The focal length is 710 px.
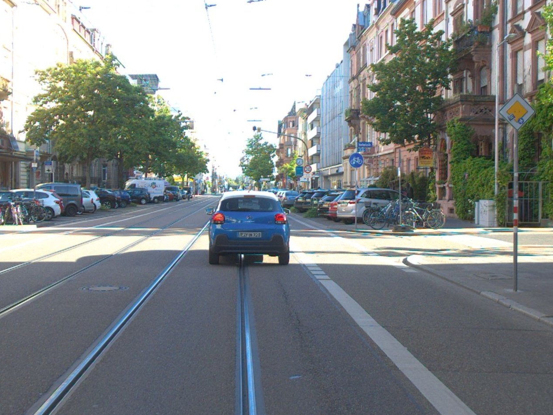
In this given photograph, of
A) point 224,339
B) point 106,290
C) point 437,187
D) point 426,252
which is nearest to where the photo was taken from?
point 224,339

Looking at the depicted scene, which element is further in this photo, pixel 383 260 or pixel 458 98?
pixel 458 98

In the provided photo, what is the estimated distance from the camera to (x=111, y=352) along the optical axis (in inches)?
270

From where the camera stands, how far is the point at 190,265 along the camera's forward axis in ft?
47.7

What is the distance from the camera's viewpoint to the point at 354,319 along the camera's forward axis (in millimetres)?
8598

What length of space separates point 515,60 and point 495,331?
27.7m

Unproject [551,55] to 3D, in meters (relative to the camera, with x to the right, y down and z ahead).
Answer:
(10.24, -5.40, 26.65)

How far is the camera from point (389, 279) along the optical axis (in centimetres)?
1259

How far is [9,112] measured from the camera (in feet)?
172

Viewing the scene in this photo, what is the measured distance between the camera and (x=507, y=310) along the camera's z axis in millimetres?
9593

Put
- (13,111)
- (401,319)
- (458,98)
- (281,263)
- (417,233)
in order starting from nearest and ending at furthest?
(401,319) < (281,263) < (417,233) < (458,98) < (13,111)

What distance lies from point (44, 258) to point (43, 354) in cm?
971

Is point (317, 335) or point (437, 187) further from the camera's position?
point (437, 187)

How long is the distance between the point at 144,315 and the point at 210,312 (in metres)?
0.81

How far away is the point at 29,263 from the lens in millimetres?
14682

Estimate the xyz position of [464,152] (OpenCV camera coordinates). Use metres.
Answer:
(8.99, -2.51, 34.21)

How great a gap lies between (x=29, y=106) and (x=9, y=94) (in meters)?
7.63

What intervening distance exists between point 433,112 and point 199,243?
25302 mm

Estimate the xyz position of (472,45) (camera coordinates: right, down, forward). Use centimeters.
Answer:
(980, -773, 3566)

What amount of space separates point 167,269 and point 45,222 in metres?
18.5

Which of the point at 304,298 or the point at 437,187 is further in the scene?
the point at 437,187

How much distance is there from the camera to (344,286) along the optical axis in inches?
450

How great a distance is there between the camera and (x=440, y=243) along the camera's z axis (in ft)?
69.4
